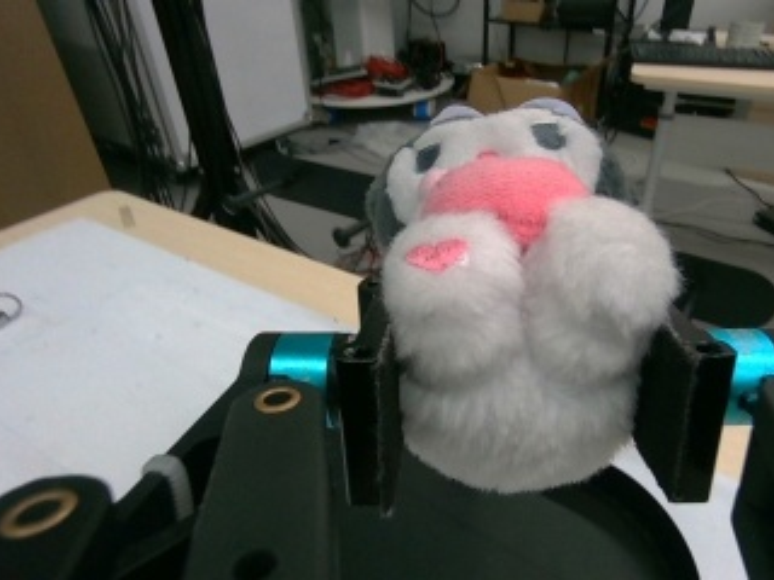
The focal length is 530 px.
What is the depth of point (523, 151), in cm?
9.6
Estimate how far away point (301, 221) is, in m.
2.00
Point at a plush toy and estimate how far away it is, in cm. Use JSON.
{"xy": [530, 276], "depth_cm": 7.8}
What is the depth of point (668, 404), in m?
0.08
